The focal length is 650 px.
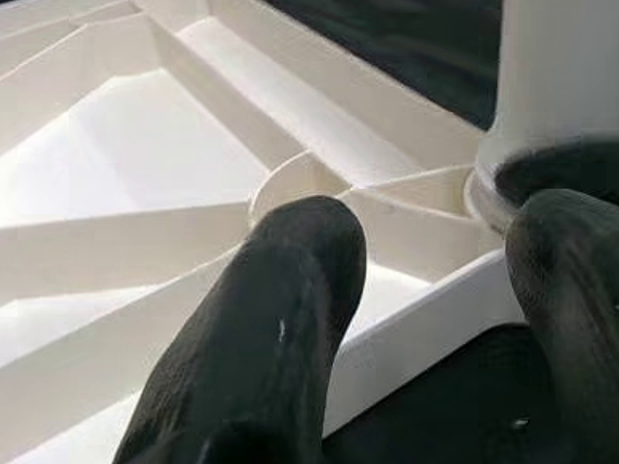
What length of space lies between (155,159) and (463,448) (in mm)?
167

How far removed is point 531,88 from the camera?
6.35 inches

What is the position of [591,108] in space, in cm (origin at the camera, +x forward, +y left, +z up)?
(15.8, -7.2, 3.2)

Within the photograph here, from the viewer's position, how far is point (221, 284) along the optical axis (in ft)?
0.245

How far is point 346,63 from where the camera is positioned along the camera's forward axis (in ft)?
0.867

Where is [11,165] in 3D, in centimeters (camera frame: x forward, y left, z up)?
(28.1, 12.1, 2.8)

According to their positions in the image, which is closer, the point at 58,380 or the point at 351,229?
the point at 351,229

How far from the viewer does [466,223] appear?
184 mm

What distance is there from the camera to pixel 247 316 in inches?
2.64

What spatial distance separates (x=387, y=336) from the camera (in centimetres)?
16.0

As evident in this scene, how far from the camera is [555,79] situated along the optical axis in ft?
0.512

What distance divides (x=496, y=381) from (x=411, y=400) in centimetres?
2.4

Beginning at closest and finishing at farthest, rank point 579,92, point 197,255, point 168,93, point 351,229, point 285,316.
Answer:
point 285,316
point 351,229
point 579,92
point 197,255
point 168,93

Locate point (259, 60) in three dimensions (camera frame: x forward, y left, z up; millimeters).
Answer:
(317, 23, 84)

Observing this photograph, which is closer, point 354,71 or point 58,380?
point 58,380

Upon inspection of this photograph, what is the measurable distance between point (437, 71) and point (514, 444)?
18.0cm

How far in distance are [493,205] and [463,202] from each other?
0.022 metres

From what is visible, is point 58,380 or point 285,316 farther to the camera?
point 58,380

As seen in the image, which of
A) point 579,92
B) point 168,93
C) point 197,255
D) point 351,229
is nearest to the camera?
point 351,229

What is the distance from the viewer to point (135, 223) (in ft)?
0.697

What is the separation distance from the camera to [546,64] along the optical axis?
155mm

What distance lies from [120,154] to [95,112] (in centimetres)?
4.4

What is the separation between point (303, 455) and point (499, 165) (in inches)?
4.96
